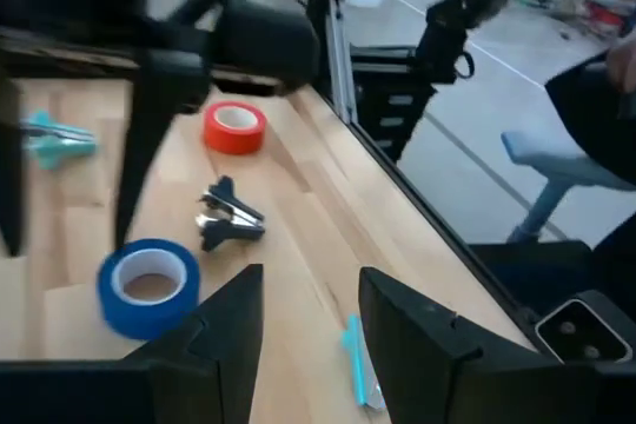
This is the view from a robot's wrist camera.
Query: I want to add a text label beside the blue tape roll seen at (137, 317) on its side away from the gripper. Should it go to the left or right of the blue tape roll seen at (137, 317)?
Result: Left
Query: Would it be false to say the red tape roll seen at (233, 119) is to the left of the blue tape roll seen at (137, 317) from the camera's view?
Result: Yes
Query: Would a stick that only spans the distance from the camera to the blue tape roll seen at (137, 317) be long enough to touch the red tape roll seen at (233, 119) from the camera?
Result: No
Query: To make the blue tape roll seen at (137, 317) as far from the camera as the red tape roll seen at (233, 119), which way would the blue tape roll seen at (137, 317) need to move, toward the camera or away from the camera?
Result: Away from the camera
